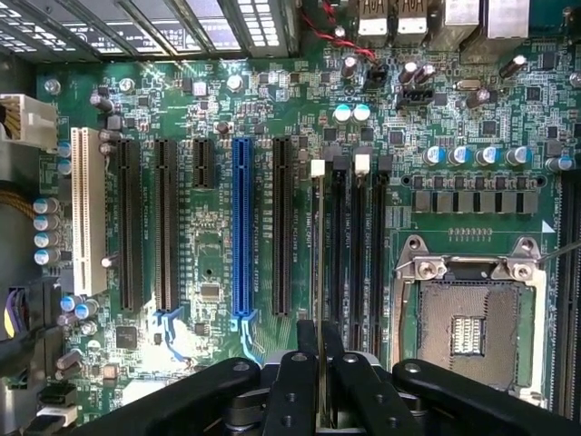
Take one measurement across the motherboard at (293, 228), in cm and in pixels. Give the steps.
True size ~ 26.2 cm
Edges: (61, 236), (560, 220)
Size in pixels = sqrt((560 - 61)**2 + (236 - 220)**2) = 499 px
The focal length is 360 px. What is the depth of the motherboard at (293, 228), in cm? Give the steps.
Depth = focal length * true size / size in pixels = 360 * 26.2 / 499 = 18.9 cm
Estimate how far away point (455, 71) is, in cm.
17.7
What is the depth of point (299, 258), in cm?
18.7
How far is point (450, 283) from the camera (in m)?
0.180
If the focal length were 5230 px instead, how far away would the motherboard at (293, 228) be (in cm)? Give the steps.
Depth = focal length * true size / size in pixels = 5230 * 26.2 / 499 = 274.6 cm
